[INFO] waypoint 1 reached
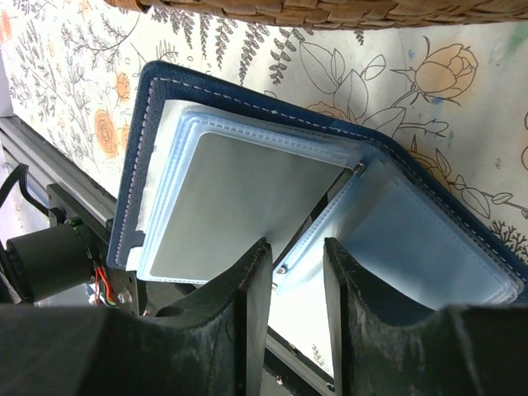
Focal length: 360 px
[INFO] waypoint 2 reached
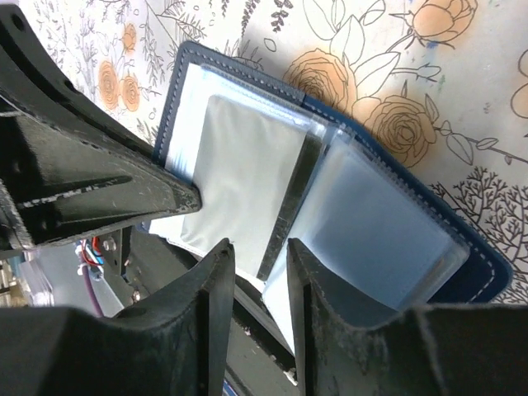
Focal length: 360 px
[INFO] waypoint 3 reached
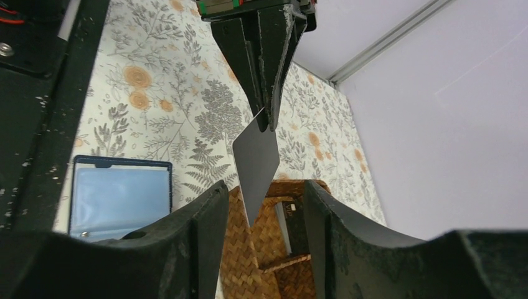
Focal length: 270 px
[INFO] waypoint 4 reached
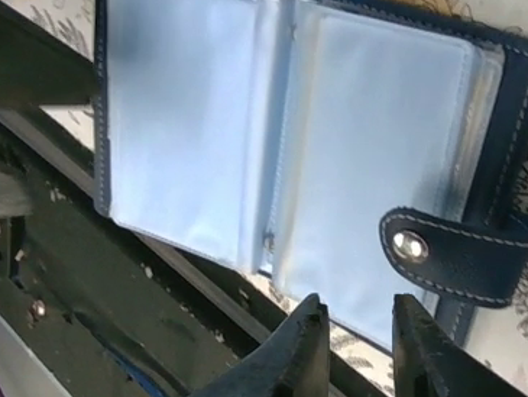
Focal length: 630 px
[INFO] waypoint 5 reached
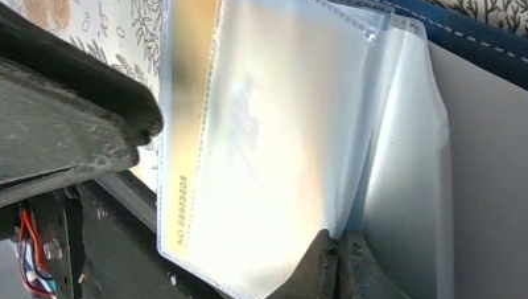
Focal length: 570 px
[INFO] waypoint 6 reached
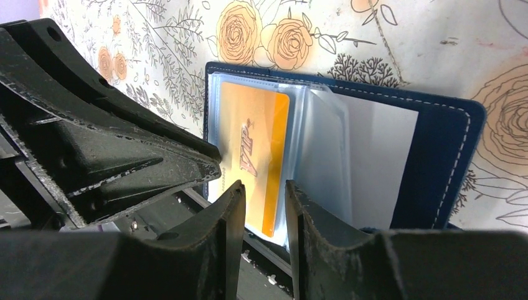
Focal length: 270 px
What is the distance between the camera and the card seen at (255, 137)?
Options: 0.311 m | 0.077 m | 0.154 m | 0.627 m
0.154 m
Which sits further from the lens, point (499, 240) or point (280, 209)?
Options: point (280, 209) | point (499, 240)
point (280, 209)
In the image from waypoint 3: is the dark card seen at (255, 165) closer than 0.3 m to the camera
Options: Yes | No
Yes
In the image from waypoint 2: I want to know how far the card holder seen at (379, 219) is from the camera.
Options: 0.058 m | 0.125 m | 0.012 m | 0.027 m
0.125 m
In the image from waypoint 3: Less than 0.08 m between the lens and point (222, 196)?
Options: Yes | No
No
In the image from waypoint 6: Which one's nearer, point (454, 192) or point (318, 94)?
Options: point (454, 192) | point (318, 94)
point (454, 192)
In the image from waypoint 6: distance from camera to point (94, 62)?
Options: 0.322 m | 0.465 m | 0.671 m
0.322 m
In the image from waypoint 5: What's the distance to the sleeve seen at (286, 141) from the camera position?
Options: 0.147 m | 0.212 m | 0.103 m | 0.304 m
0.147 m
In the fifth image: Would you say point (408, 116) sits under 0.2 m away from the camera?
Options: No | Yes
Yes
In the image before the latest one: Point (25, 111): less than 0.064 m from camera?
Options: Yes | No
No
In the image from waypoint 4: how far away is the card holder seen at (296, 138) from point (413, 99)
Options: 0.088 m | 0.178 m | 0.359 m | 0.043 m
0.043 m
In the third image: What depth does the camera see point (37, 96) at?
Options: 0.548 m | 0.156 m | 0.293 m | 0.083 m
0.293 m
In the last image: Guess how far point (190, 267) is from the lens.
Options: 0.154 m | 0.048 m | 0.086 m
0.048 m
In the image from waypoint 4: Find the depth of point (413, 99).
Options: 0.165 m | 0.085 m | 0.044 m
0.165 m
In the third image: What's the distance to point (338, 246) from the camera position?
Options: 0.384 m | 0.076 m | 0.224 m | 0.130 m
0.076 m
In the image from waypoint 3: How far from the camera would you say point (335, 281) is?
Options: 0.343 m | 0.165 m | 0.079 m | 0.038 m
0.079 m
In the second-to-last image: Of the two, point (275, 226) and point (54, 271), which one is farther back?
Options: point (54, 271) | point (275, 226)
point (54, 271)
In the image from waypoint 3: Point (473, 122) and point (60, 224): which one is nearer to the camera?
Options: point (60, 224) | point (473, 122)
point (60, 224)
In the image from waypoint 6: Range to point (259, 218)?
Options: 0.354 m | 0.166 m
0.166 m
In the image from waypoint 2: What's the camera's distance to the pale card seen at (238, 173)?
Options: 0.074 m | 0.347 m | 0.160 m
0.160 m
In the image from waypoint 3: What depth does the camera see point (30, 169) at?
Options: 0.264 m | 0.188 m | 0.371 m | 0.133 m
0.264 m
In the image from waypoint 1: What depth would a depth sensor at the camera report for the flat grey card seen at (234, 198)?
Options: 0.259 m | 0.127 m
0.127 m
